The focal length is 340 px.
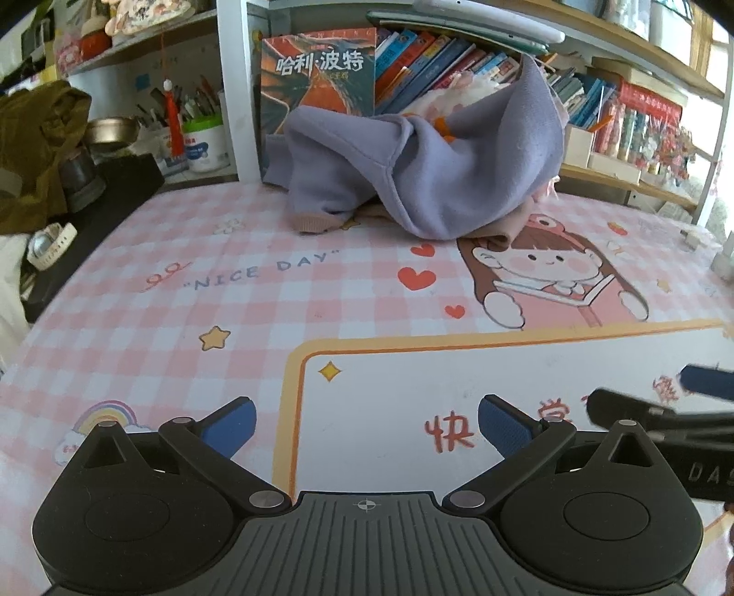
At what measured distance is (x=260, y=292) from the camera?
0.287 metres

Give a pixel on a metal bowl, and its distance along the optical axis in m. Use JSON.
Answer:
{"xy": [110, 131], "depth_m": 0.427}

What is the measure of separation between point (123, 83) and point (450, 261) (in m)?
0.876

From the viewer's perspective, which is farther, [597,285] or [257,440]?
[597,285]

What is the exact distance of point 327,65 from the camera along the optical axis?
36.9 cm

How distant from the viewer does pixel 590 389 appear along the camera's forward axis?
20.9 centimetres

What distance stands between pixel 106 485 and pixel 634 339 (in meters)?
0.358

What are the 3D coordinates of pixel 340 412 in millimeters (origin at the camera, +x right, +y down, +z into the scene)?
(-17, 59, 204)

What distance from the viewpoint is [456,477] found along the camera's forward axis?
0.561ft

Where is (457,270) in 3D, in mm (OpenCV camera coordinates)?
(83, -43, 312)

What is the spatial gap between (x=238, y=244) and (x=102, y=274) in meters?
0.182

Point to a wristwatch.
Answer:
(48,243)

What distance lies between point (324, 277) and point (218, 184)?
34.5cm

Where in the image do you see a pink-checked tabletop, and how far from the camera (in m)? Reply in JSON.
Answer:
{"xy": [138, 312], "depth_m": 0.270}

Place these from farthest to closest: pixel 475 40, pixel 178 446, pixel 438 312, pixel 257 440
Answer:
pixel 475 40
pixel 438 312
pixel 257 440
pixel 178 446

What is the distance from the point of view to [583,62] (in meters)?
0.455

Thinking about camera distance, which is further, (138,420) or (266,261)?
(266,261)

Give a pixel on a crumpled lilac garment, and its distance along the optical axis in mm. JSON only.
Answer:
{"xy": [441, 170], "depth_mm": 306}

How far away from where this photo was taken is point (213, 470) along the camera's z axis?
67 mm

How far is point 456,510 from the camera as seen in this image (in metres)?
0.057

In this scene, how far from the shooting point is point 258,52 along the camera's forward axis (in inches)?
14.78
